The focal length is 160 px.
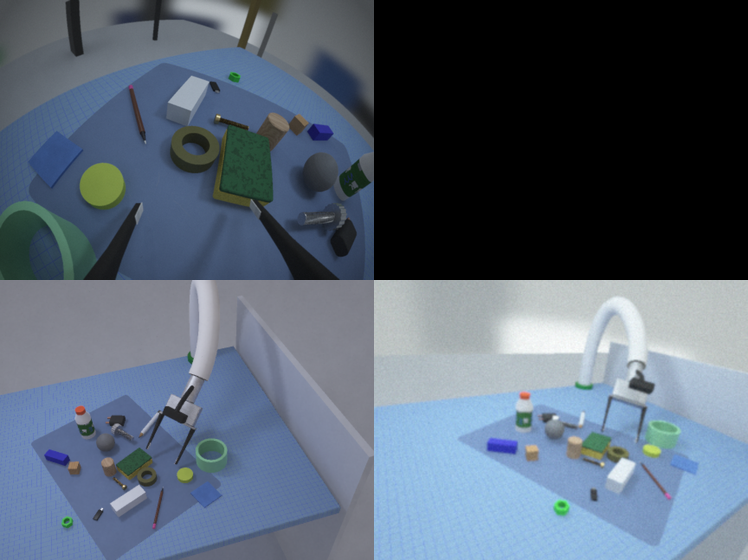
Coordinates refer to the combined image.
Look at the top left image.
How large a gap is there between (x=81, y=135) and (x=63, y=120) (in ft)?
0.17

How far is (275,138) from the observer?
19.5cm

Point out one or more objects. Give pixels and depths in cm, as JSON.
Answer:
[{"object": "sponge", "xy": [244, 168], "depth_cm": 15.8}, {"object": "bolt", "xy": [229, 122], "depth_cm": 22.9}, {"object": "cap", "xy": [102, 186], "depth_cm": 13.4}, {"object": "cylinder", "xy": [273, 128], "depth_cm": 18.8}, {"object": "pen", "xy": [137, 113], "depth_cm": 21.2}]

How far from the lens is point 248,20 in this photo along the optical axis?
68.66 inches

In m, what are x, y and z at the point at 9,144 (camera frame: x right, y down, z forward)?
(-0.277, 0.007, 0.142)

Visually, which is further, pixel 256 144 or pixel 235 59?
pixel 235 59

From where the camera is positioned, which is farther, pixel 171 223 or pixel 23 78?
pixel 23 78

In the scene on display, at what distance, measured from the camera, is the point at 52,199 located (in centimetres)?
12.2

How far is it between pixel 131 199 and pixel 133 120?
4.42 inches

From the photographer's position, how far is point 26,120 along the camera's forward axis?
177mm

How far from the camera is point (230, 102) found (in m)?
0.28

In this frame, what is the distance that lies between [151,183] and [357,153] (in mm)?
549

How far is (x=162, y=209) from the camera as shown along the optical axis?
14.5 cm

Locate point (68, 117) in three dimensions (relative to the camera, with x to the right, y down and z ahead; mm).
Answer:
(-181, -35, 198)

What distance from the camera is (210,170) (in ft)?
0.60

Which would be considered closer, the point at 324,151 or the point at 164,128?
the point at 164,128

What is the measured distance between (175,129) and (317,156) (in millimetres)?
200

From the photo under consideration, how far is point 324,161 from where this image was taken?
154 millimetres
